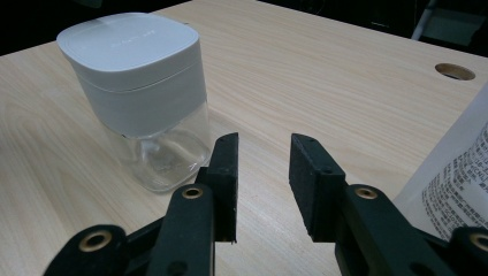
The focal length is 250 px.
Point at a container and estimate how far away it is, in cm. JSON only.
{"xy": [131, 51], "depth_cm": 14.6}
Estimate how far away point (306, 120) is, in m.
0.28
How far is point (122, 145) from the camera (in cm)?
17.8
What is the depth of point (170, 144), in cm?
18.7
